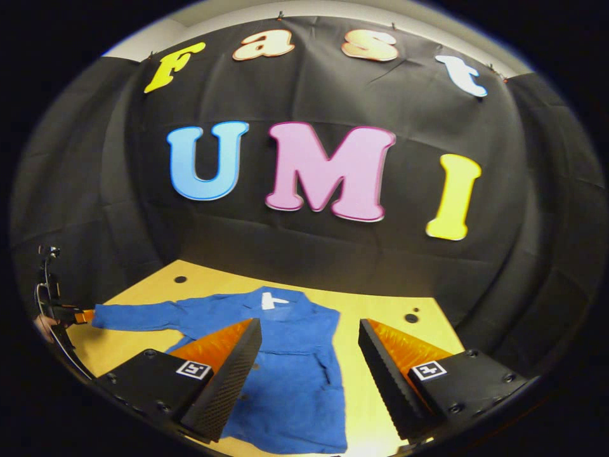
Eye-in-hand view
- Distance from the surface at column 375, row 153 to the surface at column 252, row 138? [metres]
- Around 0.362 metres.
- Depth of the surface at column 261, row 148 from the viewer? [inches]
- It's 21.6 inches away.
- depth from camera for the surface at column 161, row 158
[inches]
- That's 23.8 inches.
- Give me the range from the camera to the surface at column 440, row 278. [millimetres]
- About 606 millimetres.
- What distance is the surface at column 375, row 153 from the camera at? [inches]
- Looks like 19.5 inches.
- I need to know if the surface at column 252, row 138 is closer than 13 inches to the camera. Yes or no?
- No.
